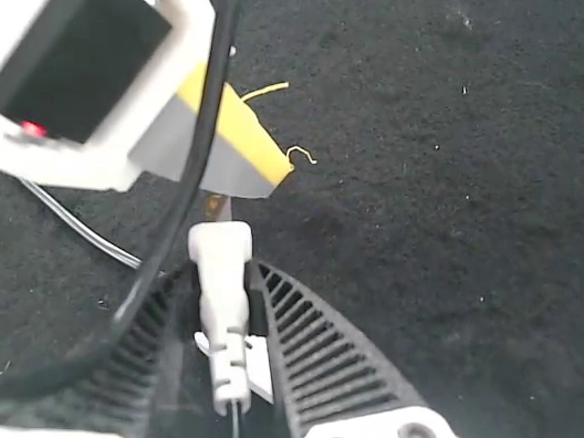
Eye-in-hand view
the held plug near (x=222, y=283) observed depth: 12.0cm
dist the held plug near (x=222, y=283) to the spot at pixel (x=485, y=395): 11.8cm
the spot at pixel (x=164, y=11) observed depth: 8.8cm
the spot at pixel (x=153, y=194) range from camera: 21.4cm
